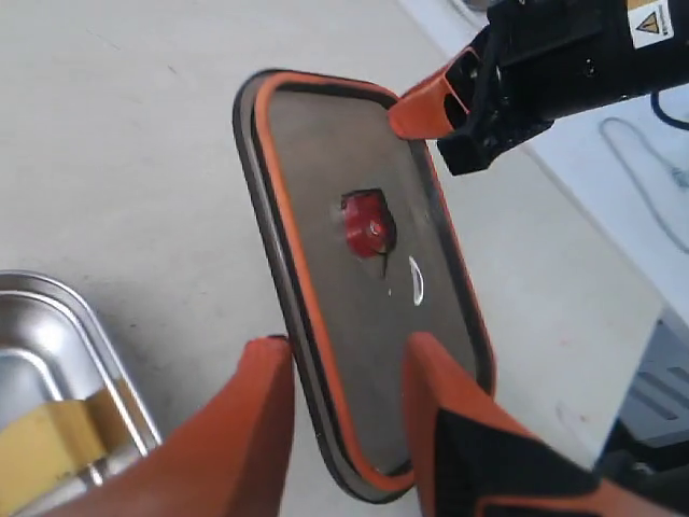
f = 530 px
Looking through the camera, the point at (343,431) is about 21 cm away.
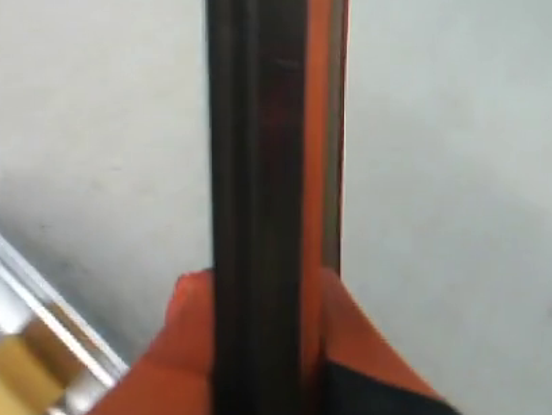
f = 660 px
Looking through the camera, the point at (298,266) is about 7 cm away.
